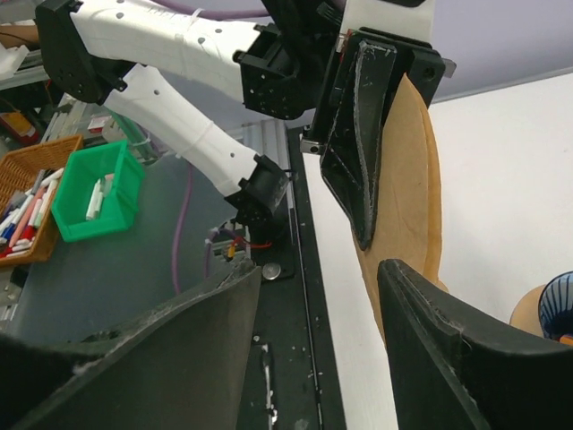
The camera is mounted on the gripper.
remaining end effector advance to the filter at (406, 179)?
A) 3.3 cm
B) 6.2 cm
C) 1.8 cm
B)
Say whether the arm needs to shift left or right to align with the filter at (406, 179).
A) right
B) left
A)
